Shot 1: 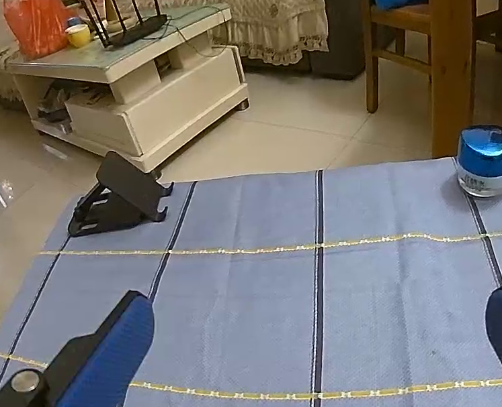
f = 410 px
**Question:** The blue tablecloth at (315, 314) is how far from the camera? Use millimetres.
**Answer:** 339 millimetres, roughly.

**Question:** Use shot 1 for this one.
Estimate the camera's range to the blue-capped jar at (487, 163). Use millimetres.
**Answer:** It's roughly 359 millimetres from the lens.

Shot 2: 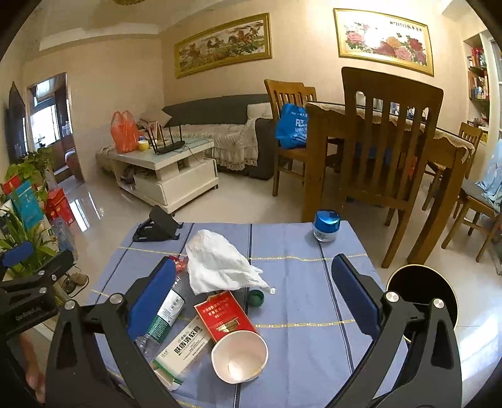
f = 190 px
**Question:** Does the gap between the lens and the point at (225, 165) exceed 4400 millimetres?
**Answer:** no

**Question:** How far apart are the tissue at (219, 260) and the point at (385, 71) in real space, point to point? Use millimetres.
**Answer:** Straight line: 2382 millimetres.

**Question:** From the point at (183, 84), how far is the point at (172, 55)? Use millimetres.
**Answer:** 768 millimetres

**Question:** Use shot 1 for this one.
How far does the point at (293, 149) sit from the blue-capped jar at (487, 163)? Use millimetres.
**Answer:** Roughly 1042 millimetres.

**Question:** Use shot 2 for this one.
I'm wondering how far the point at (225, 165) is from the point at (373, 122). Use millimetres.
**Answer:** That's roughly 1520 millimetres.

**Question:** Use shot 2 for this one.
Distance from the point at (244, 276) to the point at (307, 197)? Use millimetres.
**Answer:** Estimated: 767 millimetres.

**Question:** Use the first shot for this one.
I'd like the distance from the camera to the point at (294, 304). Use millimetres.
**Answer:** I'd say 351 millimetres.

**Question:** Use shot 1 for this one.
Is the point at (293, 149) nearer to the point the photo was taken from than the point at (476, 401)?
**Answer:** no

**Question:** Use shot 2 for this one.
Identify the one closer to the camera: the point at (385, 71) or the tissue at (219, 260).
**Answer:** Pretty sure it's the tissue at (219, 260).

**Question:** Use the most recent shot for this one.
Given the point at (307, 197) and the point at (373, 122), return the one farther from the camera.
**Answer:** Farther: the point at (307, 197)

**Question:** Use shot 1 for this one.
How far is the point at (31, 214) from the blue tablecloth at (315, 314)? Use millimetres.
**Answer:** That's roughly 1527 millimetres.

